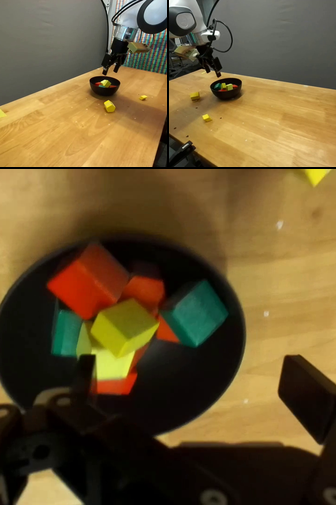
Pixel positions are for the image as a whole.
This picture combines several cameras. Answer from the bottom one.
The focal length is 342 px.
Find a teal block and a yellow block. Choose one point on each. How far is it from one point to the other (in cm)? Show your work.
Teal block: pixel (197, 313), depth ≈ 23.5 cm
Yellow block: pixel (125, 327), depth ≈ 22.1 cm
Difference in the image plane ≈ 5.0 cm
Depth difference = 23.5 - 22.1 = 1.4 cm
Straight-line distance = √(difference in the image plane² + depth difference²) = √(5.0² + 1.4²) = 5.2 cm
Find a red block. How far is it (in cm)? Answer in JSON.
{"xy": [89, 281], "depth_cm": 21.5}
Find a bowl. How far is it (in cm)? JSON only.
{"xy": [189, 382], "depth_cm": 28.1}
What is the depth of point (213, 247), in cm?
26.2
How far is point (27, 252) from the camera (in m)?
0.252
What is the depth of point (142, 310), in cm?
23.6
